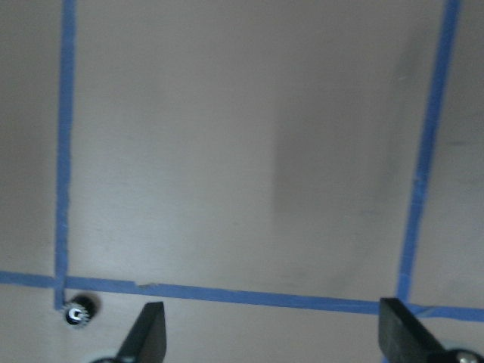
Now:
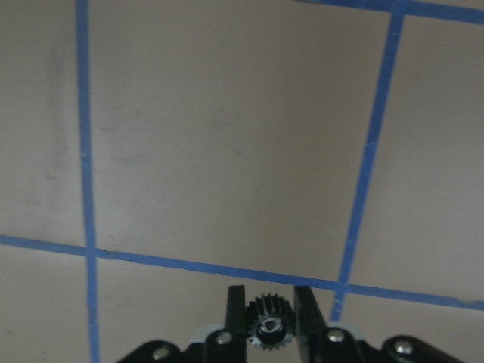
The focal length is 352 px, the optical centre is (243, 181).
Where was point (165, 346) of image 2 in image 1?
on the gripper
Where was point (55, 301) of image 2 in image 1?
out of view
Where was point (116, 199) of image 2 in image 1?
[449, 235]
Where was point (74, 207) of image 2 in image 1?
[390, 248]
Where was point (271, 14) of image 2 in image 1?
out of view
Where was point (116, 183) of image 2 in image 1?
[453, 213]
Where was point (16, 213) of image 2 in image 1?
[307, 259]
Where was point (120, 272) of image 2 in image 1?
[436, 335]
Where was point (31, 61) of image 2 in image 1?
[369, 59]
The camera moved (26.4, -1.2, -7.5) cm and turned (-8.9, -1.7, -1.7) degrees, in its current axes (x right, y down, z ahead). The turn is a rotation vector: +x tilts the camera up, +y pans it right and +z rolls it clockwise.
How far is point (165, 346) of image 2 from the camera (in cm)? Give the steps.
Same point in image 1: it moves with the camera, so can't triangulate
Depth ≈ 10.6 cm
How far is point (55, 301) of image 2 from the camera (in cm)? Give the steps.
Same point in image 1: out of view, so can't triangulate
Depth ≈ 35.5 cm
